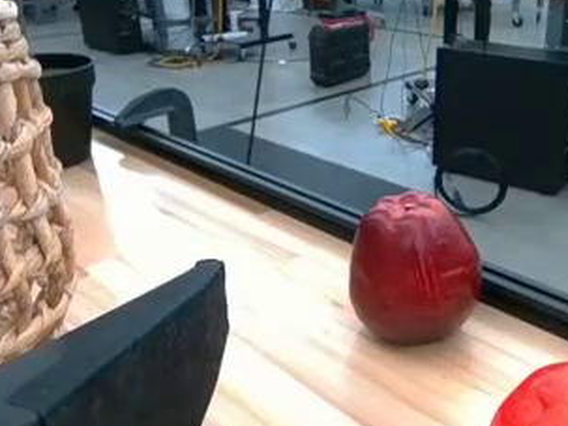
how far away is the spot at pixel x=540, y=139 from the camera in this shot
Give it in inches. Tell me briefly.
Seen from the camera, the spot at pixel x=540, y=139 lies at a depth of 101 in.

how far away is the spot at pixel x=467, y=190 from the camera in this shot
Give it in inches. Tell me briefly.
Seen from the camera, the spot at pixel x=467, y=190 lies at a depth of 104 in.

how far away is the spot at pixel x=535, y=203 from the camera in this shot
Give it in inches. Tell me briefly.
Seen from the camera, the spot at pixel x=535, y=203 lies at a depth of 96 in.

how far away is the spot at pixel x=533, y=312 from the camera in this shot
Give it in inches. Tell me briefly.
Seen from the camera, the spot at pixel x=533, y=312 lies at a depth of 15 in.

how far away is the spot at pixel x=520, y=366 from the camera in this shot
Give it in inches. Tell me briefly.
Seen from the camera, the spot at pixel x=520, y=366 lies at a depth of 13 in.

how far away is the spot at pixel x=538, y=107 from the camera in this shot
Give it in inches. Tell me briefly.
Seen from the camera, the spot at pixel x=538, y=107 lies at a depth of 99 in.

